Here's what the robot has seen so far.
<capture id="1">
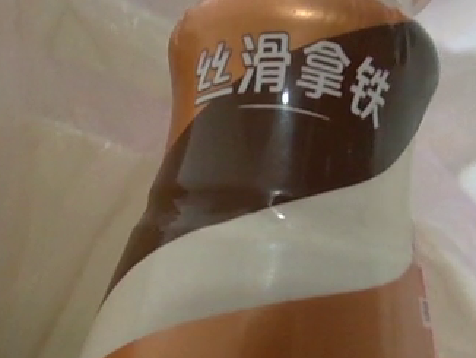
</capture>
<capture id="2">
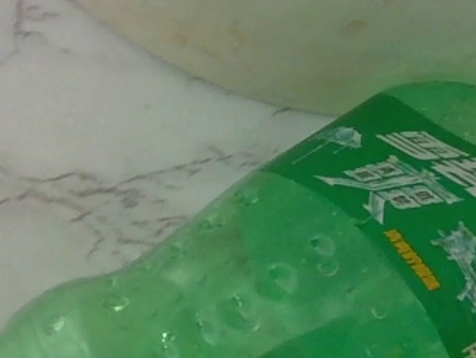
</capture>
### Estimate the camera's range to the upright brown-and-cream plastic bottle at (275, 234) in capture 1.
The upright brown-and-cream plastic bottle at (275, 234) in capture 1 sits about 68 millimetres away.

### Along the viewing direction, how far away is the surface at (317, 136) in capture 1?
Maybe 74 millimetres.

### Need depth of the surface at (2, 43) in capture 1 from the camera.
I'd estimate 185 millimetres.

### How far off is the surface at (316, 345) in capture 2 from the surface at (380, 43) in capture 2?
Around 58 millimetres, point to point.

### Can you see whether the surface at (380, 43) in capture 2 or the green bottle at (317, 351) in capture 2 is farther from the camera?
The surface at (380, 43) in capture 2, I'd say.

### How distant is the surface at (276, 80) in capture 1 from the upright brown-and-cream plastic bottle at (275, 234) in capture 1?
That's roughly 21 millimetres.

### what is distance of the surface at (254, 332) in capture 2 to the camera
Depth: 79 millimetres.

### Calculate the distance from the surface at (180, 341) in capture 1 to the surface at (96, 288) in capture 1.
About 215 millimetres apart.

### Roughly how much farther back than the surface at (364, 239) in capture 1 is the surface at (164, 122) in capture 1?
Roughly 146 millimetres farther from the camera.

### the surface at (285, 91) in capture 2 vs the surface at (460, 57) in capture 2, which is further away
Looks like the surface at (285, 91) in capture 2.

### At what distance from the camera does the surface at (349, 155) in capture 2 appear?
I'd estimate 99 millimetres.

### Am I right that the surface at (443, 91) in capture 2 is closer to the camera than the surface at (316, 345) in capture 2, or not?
No.

